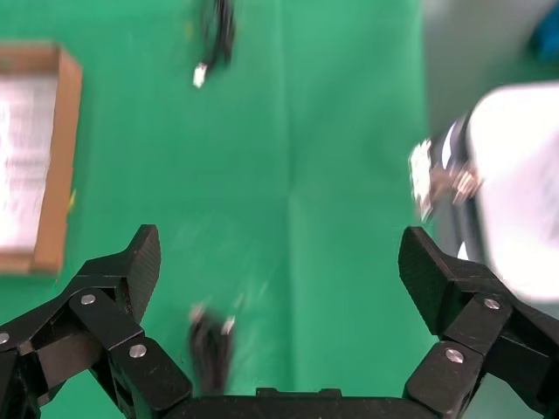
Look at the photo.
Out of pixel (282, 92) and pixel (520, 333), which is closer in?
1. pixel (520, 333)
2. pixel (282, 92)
1.
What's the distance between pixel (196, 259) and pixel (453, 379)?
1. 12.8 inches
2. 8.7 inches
1.
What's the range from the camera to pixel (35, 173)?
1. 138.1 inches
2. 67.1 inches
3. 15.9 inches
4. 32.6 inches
3.
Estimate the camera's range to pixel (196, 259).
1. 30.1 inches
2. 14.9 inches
2.
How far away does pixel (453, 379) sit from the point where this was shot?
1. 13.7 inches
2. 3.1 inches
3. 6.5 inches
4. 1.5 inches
2.
